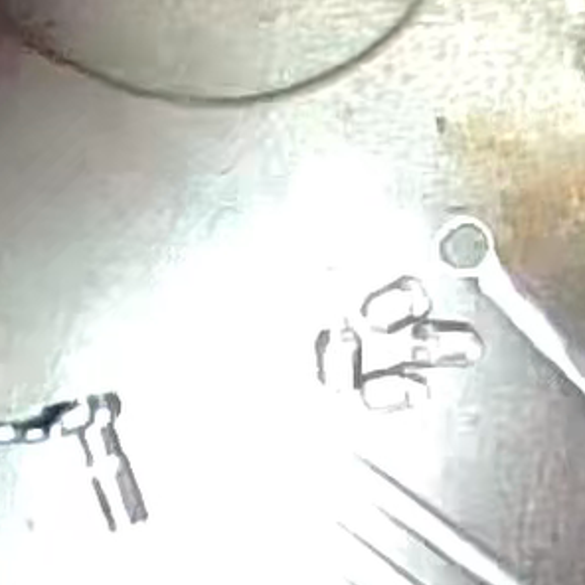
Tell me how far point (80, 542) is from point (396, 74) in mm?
262

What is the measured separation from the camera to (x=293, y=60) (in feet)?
2.077

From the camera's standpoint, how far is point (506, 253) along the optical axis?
24.60 inches

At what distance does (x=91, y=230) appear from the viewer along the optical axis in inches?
24.96

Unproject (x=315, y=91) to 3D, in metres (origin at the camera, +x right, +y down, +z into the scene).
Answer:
(0.011, -0.094, 0.632)

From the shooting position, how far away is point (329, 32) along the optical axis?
63.3cm

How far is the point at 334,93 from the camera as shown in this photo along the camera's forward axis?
0.632 meters

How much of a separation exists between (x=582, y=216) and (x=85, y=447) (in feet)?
0.821

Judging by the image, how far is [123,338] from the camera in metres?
0.630

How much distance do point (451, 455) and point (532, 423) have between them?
4.0cm

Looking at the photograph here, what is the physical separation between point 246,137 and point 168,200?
4.7cm

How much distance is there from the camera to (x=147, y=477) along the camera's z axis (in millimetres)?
624

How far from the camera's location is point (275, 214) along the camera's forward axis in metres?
0.632

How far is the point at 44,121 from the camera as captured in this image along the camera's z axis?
63.9cm

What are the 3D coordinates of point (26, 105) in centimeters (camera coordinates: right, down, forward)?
(-12.7, -8.9, 64.0)

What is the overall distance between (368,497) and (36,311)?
0.582 feet

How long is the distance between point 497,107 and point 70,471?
258mm

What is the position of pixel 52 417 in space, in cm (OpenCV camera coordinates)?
(-11.0, 5.7, 61.3)
